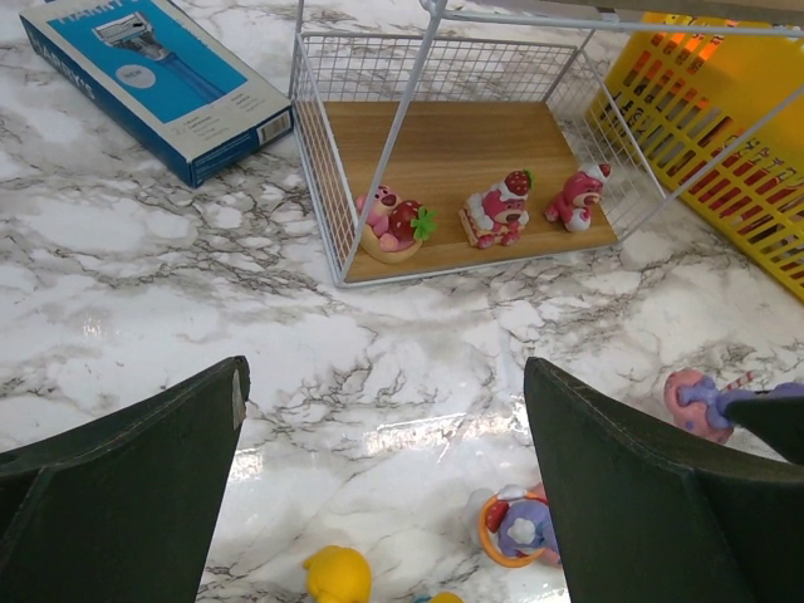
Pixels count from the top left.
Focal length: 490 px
Estimate how far the blue-white box at 168,82 sits to the left or right of the gripper tips. Use cm. Answer: left 18.9
Still short of the blue-white box at 168,82 after the jaws advance 70 centimetres straight ahead? Answer: no
